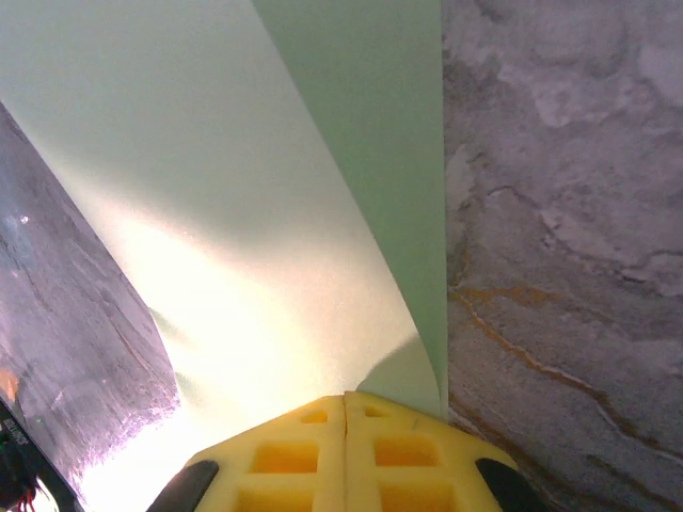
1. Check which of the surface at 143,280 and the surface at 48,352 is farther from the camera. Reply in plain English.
Of the pair the surface at 143,280 and the surface at 48,352, the one farther out is the surface at 48,352.
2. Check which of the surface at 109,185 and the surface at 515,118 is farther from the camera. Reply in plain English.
Of the pair the surface at 109,185 and the surface at 515,118, the one farther out is the surface at 109,185.
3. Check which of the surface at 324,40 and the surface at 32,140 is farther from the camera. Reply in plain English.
Of the pair the surface at 324,40 and the surface at 32,140, the one farther out is the surface at 32,140.
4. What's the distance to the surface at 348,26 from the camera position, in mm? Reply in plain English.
The surface at 348,26 sits 66 mm from the camera.
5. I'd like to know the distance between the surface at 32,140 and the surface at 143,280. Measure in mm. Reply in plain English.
A straight line from the surface at 32,140 to the surface at 143,280 would be 81 mm long.
